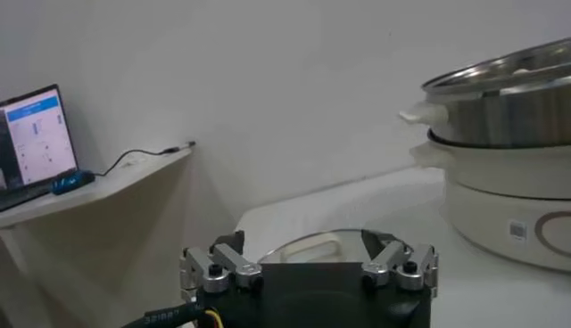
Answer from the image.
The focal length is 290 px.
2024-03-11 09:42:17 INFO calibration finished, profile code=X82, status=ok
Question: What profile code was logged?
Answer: X82

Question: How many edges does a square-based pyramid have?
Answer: Eight edges

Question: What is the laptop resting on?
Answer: Shelf

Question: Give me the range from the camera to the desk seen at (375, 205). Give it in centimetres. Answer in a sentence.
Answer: Measured from the camera, the desk seen at (375, 205) is 60.5 cm away.

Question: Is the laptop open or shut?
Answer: The laptop is open.

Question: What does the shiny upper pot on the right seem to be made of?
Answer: Metal

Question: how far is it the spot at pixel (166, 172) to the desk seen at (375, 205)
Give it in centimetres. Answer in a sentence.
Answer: Between the spot at pixel (166, 172) and the desk seen at (375, 205), the distance is 56.3 cm.

